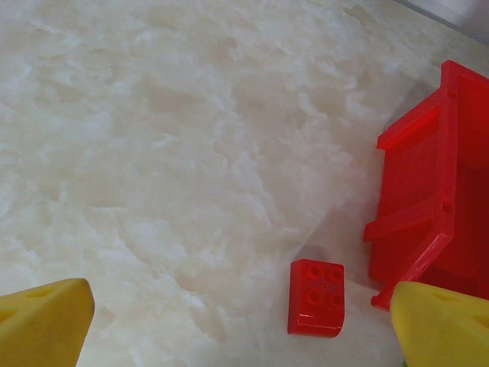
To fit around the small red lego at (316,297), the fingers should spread 3.5 centimetres.
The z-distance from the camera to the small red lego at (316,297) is 19.2 centimetres.
